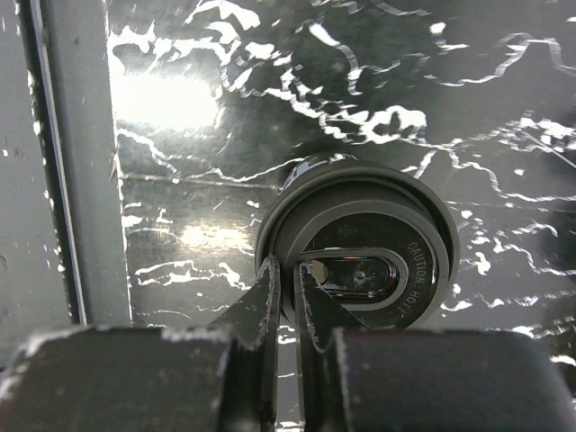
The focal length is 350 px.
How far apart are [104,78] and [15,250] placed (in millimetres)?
137

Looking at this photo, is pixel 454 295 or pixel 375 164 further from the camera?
pixel 454 295

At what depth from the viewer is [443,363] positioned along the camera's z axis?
0.105 feet

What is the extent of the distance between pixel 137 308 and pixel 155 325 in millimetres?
21

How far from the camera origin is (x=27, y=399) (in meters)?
0.030

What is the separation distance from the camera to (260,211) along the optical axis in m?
0.255

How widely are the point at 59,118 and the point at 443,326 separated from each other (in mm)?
342

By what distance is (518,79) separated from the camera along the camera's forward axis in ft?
0.779

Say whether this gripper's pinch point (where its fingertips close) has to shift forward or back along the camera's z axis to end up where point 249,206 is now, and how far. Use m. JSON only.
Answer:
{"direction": "forward", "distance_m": 0.104}

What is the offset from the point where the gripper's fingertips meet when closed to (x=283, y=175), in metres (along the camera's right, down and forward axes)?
(-0.004, -0.050, 0.096)

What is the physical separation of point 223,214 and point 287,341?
0.131 m

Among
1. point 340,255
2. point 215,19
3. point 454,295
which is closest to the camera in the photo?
point 340,255

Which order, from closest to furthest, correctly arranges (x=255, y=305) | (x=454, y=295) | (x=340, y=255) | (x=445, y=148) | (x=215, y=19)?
(x=255, y=305) < (x=340, y=255) < (x=215, y=19) < (x=445, y=148) < (x=454, y=295)

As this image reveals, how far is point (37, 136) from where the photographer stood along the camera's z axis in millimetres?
216

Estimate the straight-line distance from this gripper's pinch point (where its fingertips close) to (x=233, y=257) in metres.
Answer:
0.127

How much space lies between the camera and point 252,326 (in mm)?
79

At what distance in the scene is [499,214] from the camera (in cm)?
28.0

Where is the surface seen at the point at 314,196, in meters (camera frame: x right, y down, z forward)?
(0.009, -0.009, 0.144)

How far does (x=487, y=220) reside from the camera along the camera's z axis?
28.1 cm

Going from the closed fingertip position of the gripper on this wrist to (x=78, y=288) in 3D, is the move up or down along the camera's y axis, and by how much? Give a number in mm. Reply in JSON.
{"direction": "down", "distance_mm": 33}

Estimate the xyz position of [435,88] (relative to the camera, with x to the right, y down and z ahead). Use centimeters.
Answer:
(9.6, -8.7, 23.3)

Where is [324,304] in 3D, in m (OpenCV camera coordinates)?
(0.009, 0.023, 0.094)

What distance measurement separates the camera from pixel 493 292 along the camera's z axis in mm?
312

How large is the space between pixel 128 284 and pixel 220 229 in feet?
0.281

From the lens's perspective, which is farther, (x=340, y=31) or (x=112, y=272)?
(x=112, y=272)

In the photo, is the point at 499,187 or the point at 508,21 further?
the point at 499,187

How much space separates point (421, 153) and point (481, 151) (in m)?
0.047
